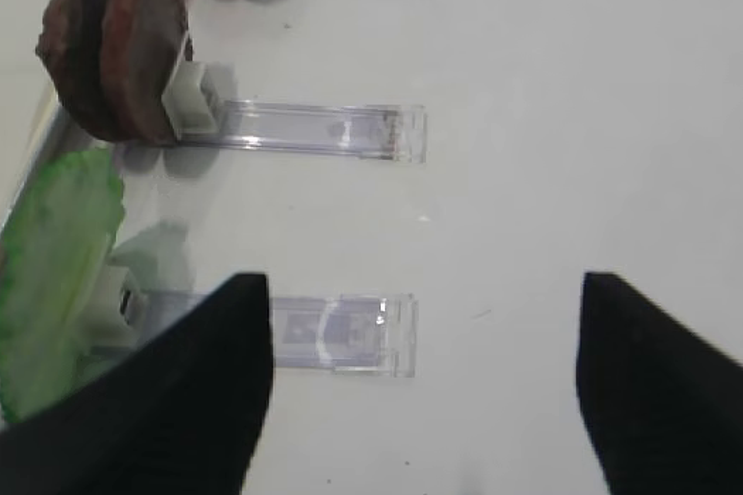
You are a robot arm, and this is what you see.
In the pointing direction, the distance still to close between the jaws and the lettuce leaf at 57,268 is 12.9cm.
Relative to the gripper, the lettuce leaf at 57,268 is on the left.
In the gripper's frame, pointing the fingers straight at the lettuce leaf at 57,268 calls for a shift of 13.9cm left and 6.2cm down.
